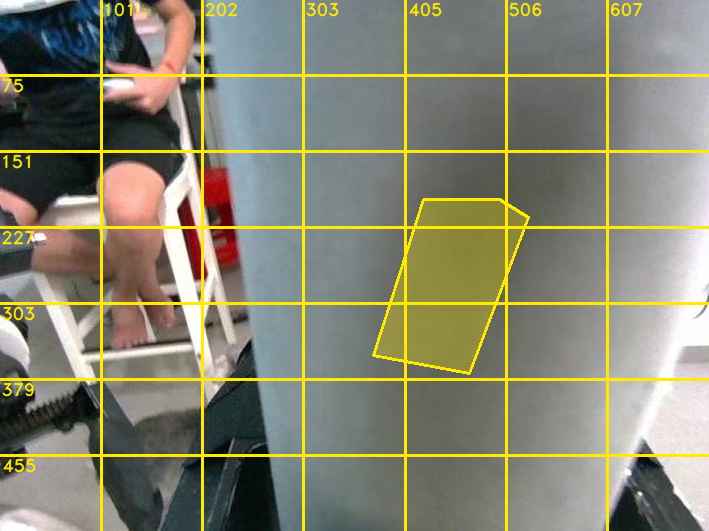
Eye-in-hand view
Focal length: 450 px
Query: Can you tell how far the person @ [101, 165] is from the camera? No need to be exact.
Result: 0.92 m
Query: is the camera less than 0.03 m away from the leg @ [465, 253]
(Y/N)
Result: N
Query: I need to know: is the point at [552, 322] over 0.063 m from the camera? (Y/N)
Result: N
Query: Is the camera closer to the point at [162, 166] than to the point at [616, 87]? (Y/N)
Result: N
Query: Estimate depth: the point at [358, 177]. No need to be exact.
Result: 0.04 m
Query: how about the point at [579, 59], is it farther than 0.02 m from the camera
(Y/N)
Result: Y
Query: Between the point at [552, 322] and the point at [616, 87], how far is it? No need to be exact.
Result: 0.02 m
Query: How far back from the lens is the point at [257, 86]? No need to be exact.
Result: 0.05 m
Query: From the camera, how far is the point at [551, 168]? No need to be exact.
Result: 0.04 m
